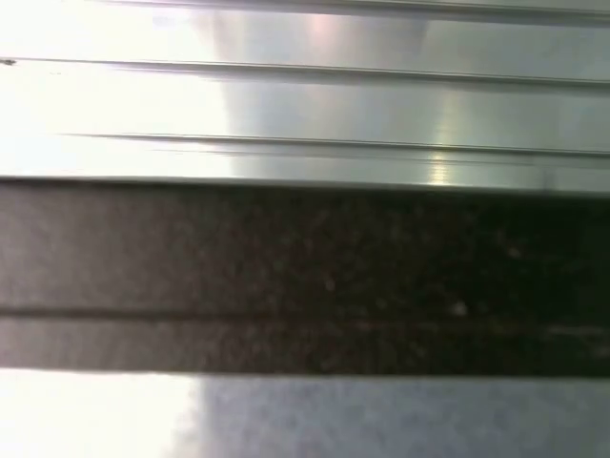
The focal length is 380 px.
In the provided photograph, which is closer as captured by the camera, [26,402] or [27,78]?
[26,402]

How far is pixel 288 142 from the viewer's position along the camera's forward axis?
0.202 meters

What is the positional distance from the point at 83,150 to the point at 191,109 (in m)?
0.061

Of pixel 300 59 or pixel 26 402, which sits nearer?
pixel 26 402

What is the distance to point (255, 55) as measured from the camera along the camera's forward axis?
0.201 metres

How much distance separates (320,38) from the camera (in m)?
0.202

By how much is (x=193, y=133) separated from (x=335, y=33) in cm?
9.3

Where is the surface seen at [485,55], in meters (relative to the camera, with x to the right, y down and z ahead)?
(0.098, -0.097, 0.204)

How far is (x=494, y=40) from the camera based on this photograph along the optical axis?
8.03 inches

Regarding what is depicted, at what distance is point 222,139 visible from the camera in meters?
0.201

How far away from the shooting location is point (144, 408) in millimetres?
163

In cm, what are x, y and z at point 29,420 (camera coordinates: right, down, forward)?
(-12.2, 8.2, 16.4)

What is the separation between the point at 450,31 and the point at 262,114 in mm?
112

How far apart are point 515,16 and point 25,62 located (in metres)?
0.266

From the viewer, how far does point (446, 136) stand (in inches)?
7.94

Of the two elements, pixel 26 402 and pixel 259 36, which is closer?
pixel 26 402

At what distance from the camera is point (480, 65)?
203 mm

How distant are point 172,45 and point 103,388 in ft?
0.570

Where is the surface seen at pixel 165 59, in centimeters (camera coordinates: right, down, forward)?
(-7.5, -9.3, 19.9)

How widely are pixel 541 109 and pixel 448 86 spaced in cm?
5.3

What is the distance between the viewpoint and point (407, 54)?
20.2cm
